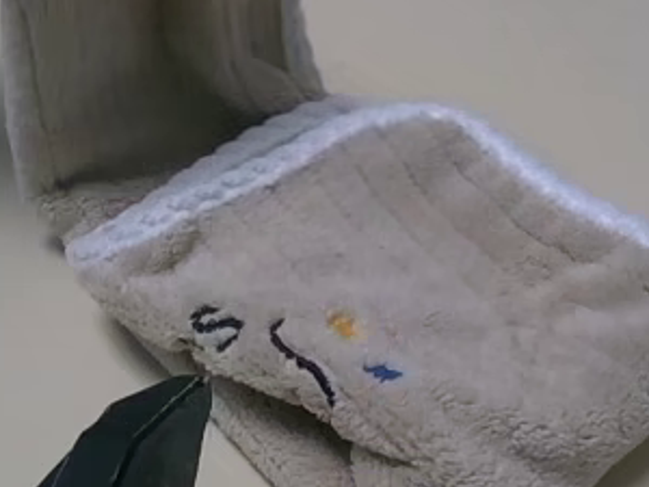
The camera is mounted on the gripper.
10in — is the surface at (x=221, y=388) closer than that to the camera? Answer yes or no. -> Yes
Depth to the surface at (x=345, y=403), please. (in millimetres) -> 171mm
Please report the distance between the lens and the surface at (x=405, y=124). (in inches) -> 9.6in
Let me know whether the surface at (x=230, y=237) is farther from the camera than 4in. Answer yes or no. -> Yes
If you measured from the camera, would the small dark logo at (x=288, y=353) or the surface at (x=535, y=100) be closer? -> The small dark logo at (x=288, y=353)
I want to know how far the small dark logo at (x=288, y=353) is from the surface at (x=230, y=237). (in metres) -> 0.045m
